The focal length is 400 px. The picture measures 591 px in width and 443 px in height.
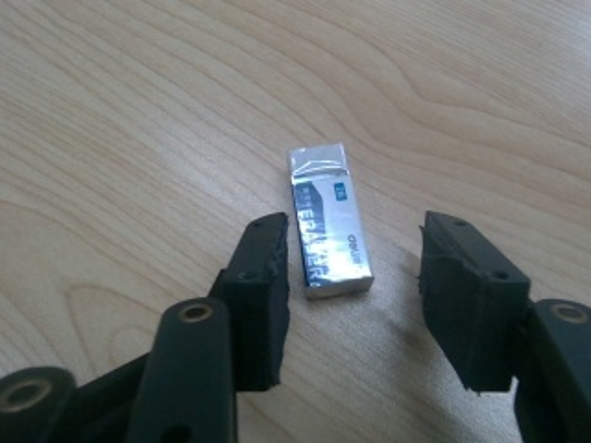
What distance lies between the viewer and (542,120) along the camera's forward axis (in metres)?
0.132

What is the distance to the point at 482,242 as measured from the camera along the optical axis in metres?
0.080

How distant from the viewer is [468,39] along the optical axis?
0.493 feet

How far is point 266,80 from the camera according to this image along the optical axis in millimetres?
148

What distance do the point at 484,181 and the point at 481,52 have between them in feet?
0.188

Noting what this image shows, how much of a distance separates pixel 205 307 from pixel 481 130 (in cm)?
11.1

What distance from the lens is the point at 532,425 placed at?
0.205 feet

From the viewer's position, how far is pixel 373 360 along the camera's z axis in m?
0.104

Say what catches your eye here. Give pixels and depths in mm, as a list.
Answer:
- pale wooden table [530,111]: 134 mm
- small white paper-sleeved eraser [329,222]: 109 mm

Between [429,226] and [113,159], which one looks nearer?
[429,226]

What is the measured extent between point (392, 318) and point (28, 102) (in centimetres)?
14.8

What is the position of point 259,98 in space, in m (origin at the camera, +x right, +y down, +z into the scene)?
(-0.013, -0.044, 0.145)

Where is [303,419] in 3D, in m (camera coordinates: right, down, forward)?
(0.002, 0.049, 0.100)

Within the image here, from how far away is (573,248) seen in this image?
113 millimetres

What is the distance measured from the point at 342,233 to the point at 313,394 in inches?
1.65

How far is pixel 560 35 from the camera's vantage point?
148 millimetres

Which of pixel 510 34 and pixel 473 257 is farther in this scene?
pixel 510 34
